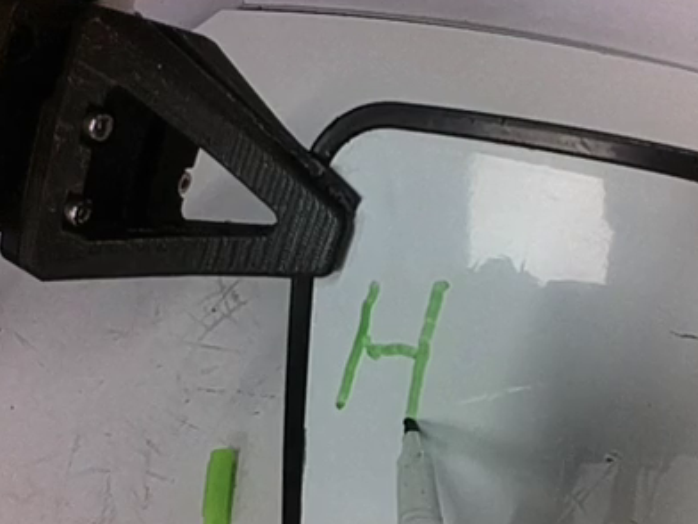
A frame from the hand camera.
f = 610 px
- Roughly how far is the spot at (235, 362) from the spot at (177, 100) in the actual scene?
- 24.0cm
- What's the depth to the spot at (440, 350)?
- 13.1cm
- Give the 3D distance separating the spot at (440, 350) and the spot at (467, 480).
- 3.2cm
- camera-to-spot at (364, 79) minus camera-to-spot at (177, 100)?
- 40.9cm
